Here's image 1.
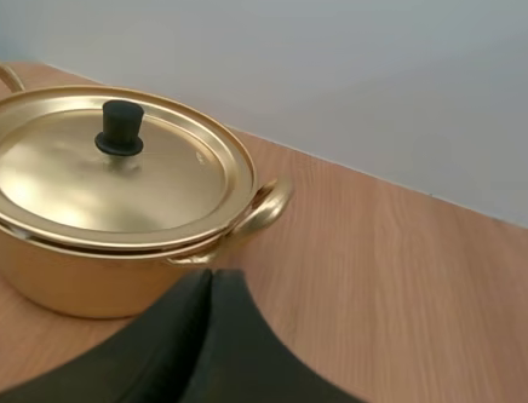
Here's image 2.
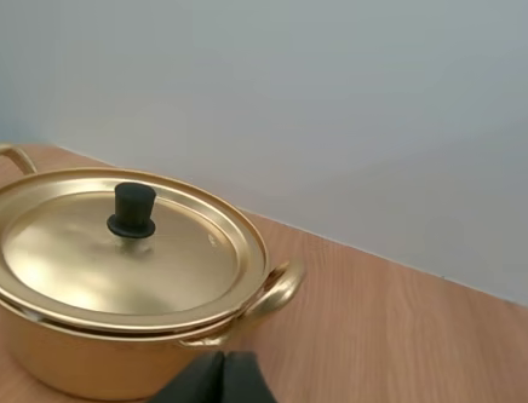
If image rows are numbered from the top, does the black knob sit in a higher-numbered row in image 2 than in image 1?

yes

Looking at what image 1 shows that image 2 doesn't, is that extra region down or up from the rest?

down

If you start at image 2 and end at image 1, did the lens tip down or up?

down

